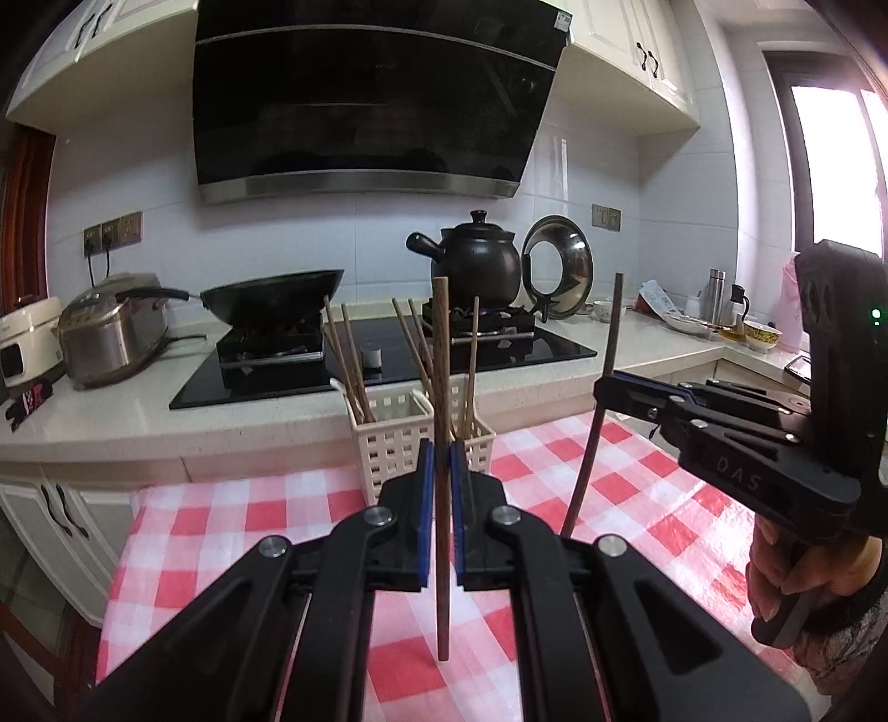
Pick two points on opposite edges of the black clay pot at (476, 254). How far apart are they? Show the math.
Real span: about 19.0 cm
Edge pixels: (455, 226), (485, 308)
Span in the image = sqrt((485 - 455)^2 + (308 - 226)^2) = 87 px
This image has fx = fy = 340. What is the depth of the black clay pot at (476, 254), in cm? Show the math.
Distance = focal length * real span / span in the image = 340 * 19.0 / 87 = 74.3 cm
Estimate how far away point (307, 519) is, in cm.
36.5
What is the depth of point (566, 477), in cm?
44.7
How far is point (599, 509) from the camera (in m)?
0.379
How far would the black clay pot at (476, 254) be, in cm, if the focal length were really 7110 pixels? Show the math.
Distance = focal length * real span / span in the image = 7110 * 19.0 / 87 = 1552.8 cm
